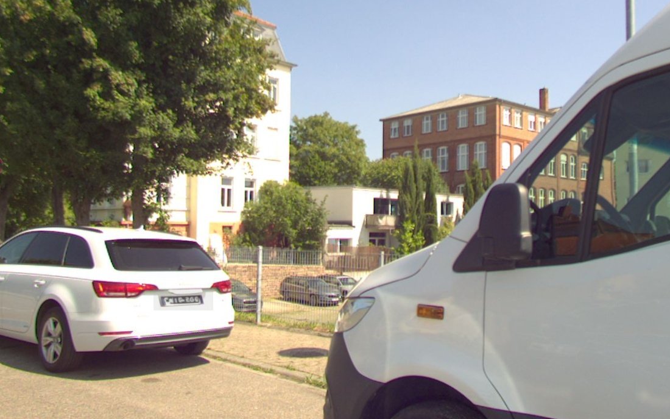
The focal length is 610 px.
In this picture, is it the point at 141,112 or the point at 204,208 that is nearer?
the point at 141,112

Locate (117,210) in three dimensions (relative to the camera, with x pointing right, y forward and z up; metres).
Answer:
(-5.34, 15.04, -0.03)

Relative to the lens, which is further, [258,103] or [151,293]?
[258,103]

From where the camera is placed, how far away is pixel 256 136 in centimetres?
1444

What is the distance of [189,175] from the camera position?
12993mm

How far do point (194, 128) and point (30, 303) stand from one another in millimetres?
7379

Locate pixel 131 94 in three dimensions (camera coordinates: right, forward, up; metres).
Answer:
(-4.20, 12.64, 2.32)

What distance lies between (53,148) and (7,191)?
273 inches

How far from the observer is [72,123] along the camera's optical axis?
1342 cm

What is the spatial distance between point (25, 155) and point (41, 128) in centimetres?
155

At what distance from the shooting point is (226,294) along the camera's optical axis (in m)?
6.71

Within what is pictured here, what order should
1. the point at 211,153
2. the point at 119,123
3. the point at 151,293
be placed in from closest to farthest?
1. the point at 151,293
2. the point at 119,123
3. the point at 211,153

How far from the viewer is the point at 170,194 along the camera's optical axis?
1356cm

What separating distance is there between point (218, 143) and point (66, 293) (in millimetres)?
8063

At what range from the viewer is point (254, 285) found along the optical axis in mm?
9709

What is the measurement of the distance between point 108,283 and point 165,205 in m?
7.95

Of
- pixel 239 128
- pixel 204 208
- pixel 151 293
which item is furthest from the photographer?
pixel 204 208

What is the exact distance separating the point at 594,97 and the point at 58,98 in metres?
12.8

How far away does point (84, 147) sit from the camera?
1355cm

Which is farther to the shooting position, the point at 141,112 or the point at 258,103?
the point at 258,103

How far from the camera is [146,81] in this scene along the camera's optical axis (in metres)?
13.4

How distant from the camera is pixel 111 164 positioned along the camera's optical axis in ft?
43.5

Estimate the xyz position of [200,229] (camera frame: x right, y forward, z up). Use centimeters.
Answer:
(-865, 3936, -125)
